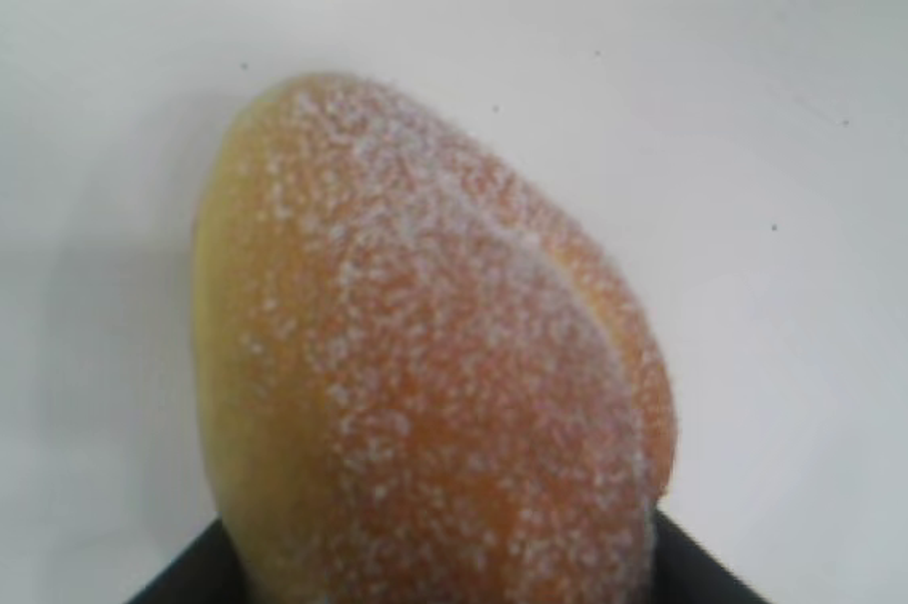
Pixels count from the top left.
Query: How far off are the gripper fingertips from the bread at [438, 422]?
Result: 4.7 cm
